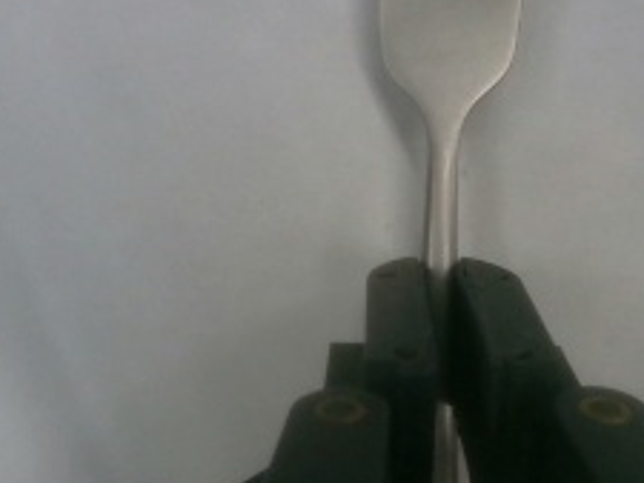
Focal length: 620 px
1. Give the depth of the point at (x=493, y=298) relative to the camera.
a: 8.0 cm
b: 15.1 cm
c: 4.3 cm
a
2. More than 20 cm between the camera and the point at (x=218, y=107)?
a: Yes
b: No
b
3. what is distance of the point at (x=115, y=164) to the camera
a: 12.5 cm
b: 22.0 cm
a
